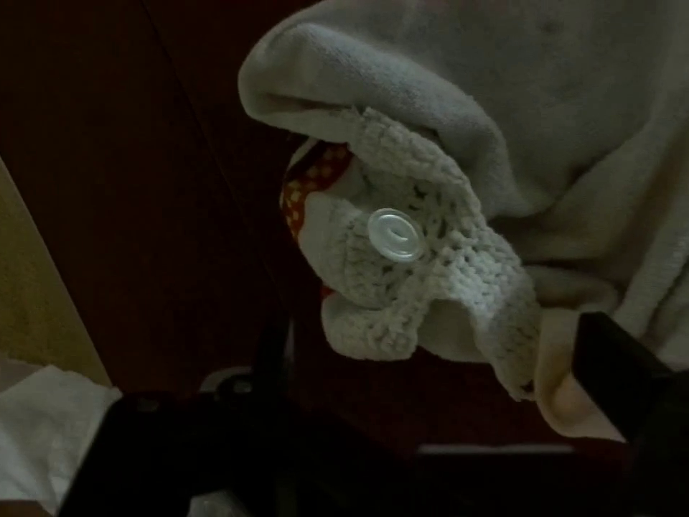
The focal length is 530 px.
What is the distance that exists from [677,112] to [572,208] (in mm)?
69

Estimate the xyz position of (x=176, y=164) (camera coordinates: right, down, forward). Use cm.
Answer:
(-11.6, -6.5, 36.4)

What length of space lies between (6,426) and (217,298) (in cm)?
20.4

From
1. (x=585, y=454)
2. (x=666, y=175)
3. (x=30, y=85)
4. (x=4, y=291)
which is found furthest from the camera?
(x=4, y=291)

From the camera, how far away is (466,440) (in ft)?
1.183

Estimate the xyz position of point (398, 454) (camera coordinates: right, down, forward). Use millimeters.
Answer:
(39, 141, 379)

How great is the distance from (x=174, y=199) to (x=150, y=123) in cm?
5.4

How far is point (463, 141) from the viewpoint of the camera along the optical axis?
0.884 feet

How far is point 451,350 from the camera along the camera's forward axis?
304mm

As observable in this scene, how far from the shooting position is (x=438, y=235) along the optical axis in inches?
10.68

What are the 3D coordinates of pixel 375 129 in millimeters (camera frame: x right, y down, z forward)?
(15, -64, 261)

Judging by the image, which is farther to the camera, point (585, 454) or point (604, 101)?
point (585, 454)

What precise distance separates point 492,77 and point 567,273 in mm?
118

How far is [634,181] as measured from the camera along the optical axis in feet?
0.913

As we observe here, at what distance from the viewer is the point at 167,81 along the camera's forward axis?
351 mm

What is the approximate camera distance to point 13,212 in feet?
1.319

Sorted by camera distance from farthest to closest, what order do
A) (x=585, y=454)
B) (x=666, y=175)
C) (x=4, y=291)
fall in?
(x=4, y=291) → (x=585, y=454) → (x=666, y=175)

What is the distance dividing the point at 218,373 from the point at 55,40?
0.261 meters

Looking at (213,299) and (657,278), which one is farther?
(213,299)

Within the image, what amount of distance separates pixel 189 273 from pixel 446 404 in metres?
0.205

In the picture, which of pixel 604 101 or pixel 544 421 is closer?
pixel 604 101

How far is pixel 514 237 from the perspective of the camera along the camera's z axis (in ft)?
1.022

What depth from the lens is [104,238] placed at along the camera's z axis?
1.290 feet
